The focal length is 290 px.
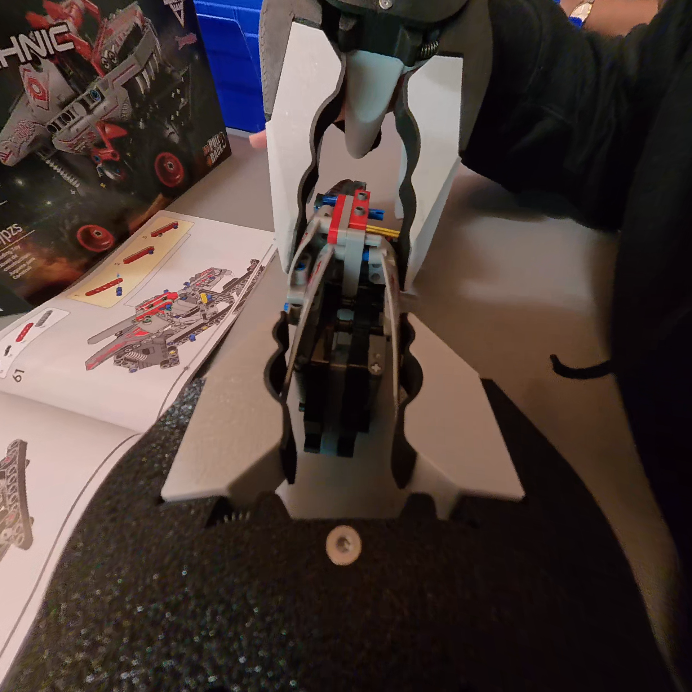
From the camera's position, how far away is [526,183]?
0.28 meters

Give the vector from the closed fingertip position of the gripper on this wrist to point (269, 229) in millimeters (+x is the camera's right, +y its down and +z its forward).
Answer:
(-72, -95, 120)

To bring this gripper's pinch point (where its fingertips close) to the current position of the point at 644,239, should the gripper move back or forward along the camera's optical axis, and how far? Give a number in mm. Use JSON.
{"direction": "forward", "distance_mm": 37}

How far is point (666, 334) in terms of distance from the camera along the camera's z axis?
166 mm

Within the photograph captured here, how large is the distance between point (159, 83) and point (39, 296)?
195 millimetres

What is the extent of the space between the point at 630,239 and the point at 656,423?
0.407 ft

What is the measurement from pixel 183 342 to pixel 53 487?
0.09 meters

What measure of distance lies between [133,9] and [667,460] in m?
0.45

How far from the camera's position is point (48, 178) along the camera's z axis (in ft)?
0.62

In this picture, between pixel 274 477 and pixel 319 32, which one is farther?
pixel 319 32

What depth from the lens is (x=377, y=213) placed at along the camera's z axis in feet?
0.48

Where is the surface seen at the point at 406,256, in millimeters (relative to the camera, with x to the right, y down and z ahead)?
(29, -43, 140)

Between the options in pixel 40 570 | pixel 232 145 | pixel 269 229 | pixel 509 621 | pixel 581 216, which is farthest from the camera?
pixel 232 145

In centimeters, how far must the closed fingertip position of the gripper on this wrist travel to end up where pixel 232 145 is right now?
34.4

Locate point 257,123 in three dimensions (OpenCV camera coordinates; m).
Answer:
(-0.112, -0.282, 0.367)

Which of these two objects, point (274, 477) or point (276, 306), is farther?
point (276, 306)

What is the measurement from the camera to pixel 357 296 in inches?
5.51

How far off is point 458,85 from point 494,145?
0.15 metres

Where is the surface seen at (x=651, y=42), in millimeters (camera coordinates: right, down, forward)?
(221, -219, 210)

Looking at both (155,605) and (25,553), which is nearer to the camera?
(155,605)

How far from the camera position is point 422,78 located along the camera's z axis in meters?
0.13

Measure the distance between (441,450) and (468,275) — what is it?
216 millimetres

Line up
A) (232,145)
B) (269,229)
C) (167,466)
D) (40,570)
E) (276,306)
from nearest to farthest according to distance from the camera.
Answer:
(167,466)
(40,570)
(276,306)
(269,229)
(232,145)

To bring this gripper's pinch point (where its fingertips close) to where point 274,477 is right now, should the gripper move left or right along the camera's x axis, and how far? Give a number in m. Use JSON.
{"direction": "left", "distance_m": 0.017}

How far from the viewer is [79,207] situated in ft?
0.70

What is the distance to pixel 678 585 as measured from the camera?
137mm

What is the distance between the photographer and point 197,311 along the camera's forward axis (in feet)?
0.70
